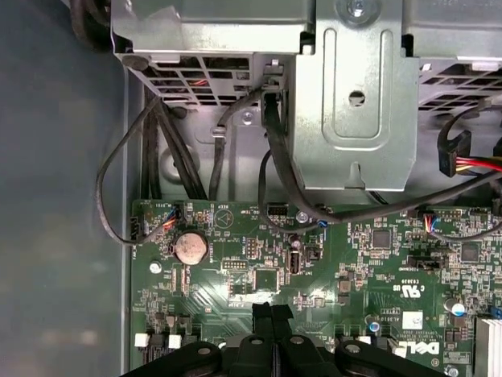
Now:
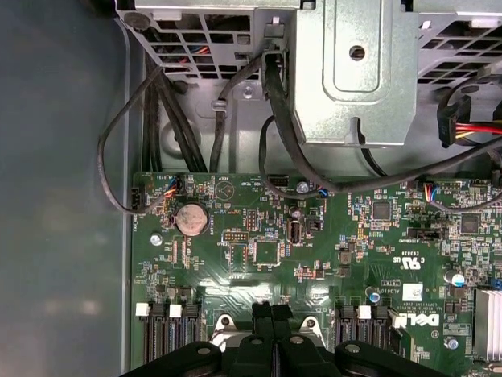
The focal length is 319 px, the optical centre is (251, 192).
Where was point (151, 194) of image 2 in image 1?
[150, 222]
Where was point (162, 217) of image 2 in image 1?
[161, 245]
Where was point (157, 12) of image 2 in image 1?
[155, 55]
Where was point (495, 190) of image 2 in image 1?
[496, 218]
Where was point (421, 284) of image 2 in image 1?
[421, 312]
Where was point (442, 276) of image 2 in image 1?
[442, 304]
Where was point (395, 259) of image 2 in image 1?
[395, 287]
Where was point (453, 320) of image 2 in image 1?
[453, 348]
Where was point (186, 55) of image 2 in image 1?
[185, 88]
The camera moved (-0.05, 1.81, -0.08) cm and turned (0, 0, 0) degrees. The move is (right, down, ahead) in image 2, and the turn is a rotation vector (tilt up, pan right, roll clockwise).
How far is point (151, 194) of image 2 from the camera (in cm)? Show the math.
Match in image 1: (150, 222)
Lens distortion: small
Without the rotation = (150, 222) rotated by (0, 0, 0) degrees = (150, 222)
Shift in y = 222 - 194 = 28 px
Pixels from centre = 222 - 192 = 30 px
Depth = (focal length * move down - pixels from centre * move ahead) / shift = (319 * 1.81 - 30 * (-0.08)) / 28 = (577.39 - (-2.4)) / 28 = 579.79 / 28 = 20.7 cm
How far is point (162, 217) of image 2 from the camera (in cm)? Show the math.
Match in image 1: (161, 245)
Lens distortion: small
Without the rotation = (161, 245) rotated by (0, 0, 0) degrees = (161, 245)
Shift in y = 245 - 217 = 28 px
Pixels from centre = 245 - 192 = 53 px
Depth = (focal length * move down - pixels from centre * move ahead) / shift = (319 * 1.81 - 53 * (-0.08)) / 28 = (577.39 - (-4.24)) / 28 = 581.63 / 28 = 20.8 cm
